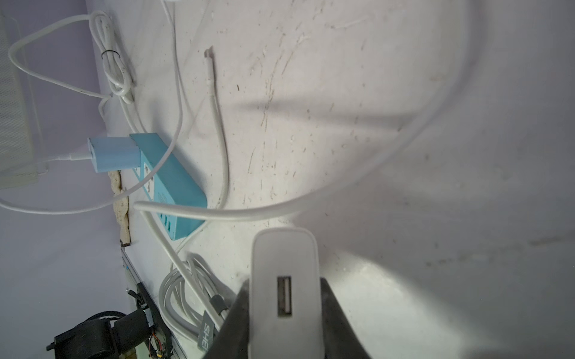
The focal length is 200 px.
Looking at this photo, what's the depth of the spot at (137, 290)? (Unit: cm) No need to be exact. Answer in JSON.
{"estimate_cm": 47}
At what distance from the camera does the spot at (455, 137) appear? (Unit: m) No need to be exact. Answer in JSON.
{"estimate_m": 0.08}
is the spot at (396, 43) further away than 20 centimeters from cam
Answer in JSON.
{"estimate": false}
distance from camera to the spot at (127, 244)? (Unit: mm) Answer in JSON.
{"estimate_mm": 495}
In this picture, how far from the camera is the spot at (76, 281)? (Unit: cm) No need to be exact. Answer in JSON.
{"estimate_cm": 60}
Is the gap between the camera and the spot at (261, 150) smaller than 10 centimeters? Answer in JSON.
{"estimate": false}
